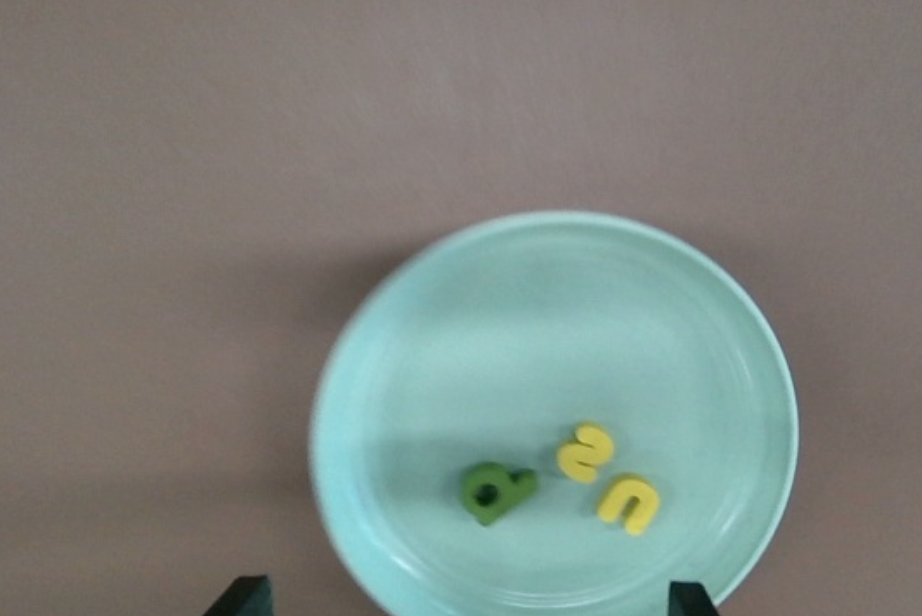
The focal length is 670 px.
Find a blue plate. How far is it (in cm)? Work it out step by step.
Position in the image: (541, 323)
Opposite edges: (311, 439), (796, 439)
Apparent size = 796 − 311 = 485 px
Physical size ≈ 19.7 cm
Depth = focal length × physical size / apparent size = 670 × 19.7 / 485 = 27.2 cm
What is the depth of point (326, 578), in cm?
31.1
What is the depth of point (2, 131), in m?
0.260
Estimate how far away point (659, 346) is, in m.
0.283
